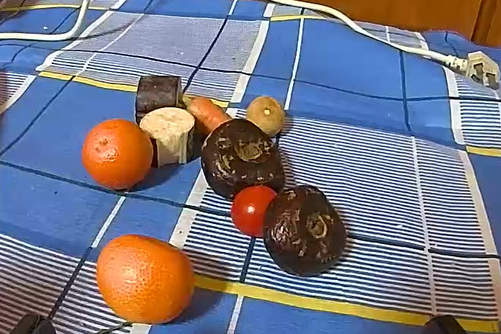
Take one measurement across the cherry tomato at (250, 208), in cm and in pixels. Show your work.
Actual size ≈ 2.5 cm
Edge pixels: (242, 232), (258, 186)
Size in pixels = √((258 − 242)² + (232 − 186)²) = 49 px
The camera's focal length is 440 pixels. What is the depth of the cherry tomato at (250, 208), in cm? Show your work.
Depth = focal length × actual size ÷ size in pixels = 440 × 2.5 ÷ 49 = 22.4 cm
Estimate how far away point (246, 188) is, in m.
0.229
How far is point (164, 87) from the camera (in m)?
0.279
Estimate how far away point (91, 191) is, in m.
0.246
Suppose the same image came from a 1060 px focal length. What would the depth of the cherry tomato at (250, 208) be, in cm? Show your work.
Depth = focal length × actual size ÷ size in pixels = 1060 × 2.5 ÷ 49 = 54.1 cm
